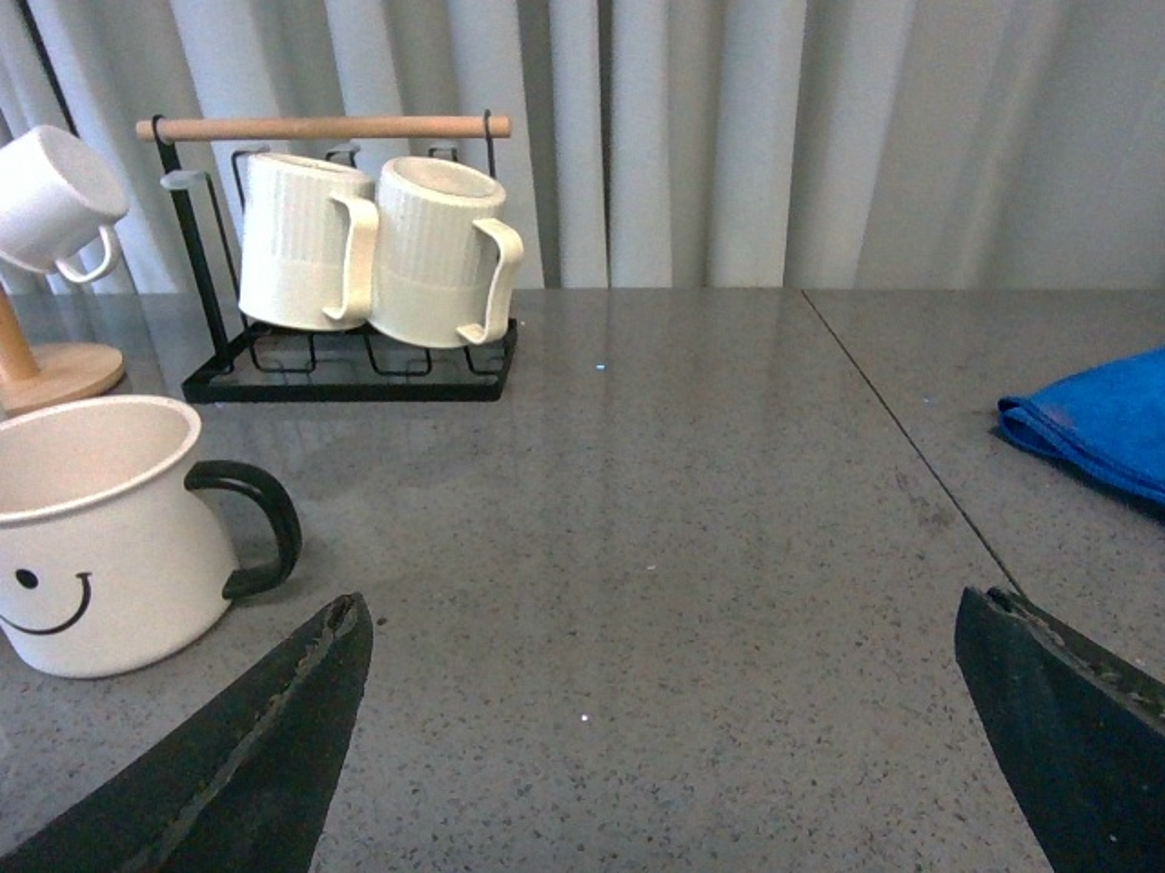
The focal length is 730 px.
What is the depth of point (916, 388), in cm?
51.9
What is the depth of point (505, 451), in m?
0.450
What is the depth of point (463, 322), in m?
0.459
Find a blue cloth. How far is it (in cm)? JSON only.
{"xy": [1098, 419], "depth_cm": 42.7}
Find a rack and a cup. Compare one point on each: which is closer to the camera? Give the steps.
Rack: pixel (261, 364), depth ≈ 56.1 cm
Cup: pixel (119, 564), depth ≈ 26.7 cm
Depths: 26.7 < 56.1
Closer: cup
